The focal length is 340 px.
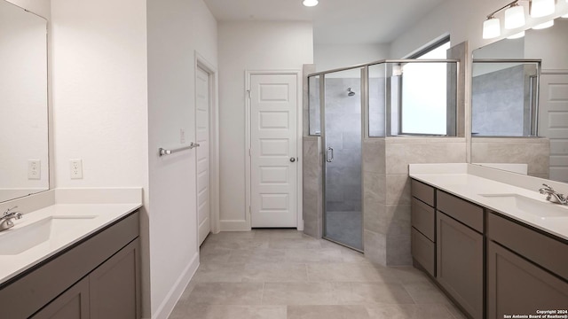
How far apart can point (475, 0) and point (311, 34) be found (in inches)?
75.0

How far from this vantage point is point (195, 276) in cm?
309

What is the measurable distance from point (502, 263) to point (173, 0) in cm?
279

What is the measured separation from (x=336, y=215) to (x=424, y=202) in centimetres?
129

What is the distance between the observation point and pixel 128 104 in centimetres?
205

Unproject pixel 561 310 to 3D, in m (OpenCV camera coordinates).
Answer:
(1.18, 0.64, 1.45)

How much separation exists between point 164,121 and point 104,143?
43 cm

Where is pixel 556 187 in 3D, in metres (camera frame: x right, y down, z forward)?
(1.75, 0.18, 2.19)

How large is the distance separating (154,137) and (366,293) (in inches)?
78.7

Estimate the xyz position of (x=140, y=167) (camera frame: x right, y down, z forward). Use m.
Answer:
(-0.87, 0.05, 2.06)

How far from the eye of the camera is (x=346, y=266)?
10.8 feet

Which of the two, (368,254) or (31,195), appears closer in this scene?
(31,195)

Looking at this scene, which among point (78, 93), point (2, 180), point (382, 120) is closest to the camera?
point (2, 180)

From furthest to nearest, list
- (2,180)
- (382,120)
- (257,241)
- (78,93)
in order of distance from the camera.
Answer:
1. (257,241)
2. (382,120)
3. (78,93)
4. (2,180)

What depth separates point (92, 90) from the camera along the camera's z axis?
205 cm

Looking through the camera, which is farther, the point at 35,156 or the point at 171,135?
the point at 171,135

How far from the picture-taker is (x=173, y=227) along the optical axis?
257cm

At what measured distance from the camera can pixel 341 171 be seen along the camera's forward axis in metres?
3.86

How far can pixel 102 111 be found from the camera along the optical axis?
6.73ft

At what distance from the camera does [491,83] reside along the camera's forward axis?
284 cm

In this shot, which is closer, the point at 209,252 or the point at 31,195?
the point at 31,195

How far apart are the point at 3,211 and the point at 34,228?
179mm

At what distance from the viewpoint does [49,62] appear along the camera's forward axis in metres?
2.01
